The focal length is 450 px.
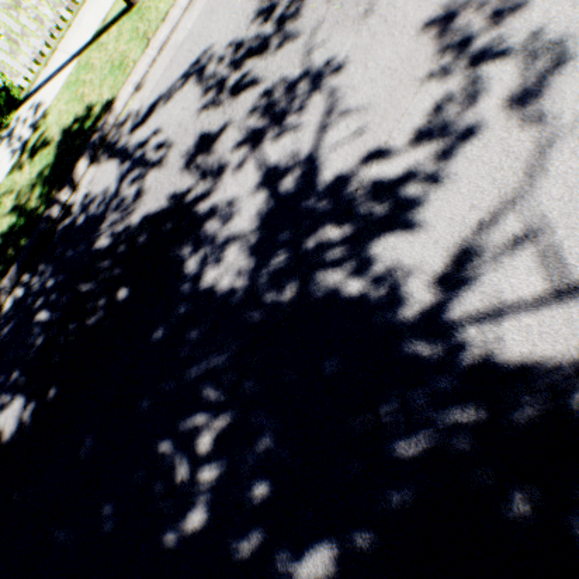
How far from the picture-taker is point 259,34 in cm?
542

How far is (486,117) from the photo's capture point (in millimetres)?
3458

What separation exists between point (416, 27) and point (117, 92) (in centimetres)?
448

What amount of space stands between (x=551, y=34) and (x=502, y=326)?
2.33 metres

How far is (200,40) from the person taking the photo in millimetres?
6113

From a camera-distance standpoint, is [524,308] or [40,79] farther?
[40,79]

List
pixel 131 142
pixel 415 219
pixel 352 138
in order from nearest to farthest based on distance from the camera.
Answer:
pixel 415 219, pixel 352 138, pixel 131 142

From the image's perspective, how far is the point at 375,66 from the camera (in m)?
4.24

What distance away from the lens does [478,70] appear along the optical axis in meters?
3.63

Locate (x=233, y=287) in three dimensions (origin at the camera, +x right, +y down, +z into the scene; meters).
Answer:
(-0.52, -0.02, 4.31)

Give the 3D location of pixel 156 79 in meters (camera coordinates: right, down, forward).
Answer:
(-1.86, -2.96, 6.39)

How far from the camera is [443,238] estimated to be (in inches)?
131

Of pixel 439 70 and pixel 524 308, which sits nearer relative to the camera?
pixel 524 308

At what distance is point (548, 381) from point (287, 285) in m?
2.13

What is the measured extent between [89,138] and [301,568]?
619cm

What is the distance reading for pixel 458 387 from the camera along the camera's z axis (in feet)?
9.65

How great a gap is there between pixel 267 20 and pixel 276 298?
3.62 m

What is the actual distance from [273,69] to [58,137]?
4.07 meters

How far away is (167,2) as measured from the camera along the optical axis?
672cm

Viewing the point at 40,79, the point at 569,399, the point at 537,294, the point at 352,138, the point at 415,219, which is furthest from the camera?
the point at 40,79

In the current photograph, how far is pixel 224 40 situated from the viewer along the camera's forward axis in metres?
5.80

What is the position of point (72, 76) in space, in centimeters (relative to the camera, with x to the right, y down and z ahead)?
(-364, -358, 768)

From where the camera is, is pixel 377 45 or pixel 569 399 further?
pixel 377 45
